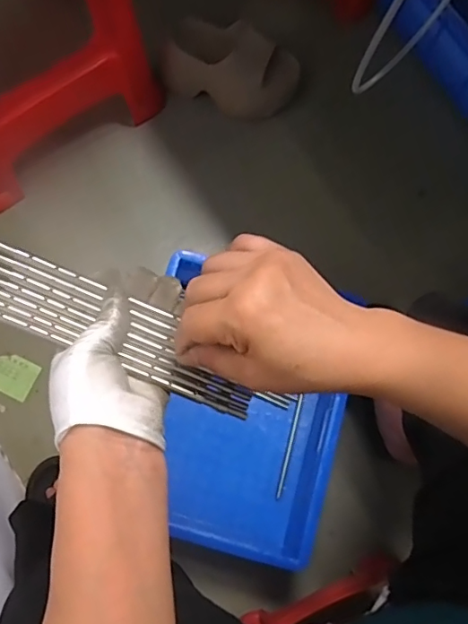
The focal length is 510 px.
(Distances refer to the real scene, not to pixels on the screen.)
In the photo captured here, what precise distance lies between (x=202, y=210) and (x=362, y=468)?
0.511 meters

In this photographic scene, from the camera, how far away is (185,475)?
2.561 ft

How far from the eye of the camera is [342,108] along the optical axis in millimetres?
943

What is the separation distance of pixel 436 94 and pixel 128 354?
879 millimetres

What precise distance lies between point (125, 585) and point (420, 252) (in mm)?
787

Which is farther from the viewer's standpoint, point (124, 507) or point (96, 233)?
point (96, 233)

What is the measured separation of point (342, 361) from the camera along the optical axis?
0.299 m

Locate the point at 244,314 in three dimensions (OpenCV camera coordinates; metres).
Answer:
(0.005, 0.002, 0.293)

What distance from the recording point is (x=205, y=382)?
363 millimetres

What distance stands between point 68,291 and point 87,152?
2.136 ft

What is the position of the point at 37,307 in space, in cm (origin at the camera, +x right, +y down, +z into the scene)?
(-13.5, -0.3, 34.4)

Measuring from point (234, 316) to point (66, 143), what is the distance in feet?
2.519

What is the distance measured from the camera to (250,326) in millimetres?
292

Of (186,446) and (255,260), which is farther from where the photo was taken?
(186,446)

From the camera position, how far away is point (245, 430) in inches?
32.05

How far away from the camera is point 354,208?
946mm

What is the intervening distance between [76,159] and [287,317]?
29.59 inches

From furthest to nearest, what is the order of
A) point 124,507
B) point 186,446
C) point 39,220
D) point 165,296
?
point 39,220
point 186,446
point 165,296
point 124,507

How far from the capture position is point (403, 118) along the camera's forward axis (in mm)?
939

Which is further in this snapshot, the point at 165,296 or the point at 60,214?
the point at 60,214

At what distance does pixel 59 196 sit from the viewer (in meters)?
0.905

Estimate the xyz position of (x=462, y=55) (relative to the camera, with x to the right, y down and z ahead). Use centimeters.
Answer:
(38.2, -42.9, 96.6)

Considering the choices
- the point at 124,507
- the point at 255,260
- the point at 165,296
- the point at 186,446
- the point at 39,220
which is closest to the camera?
the point at 124,507
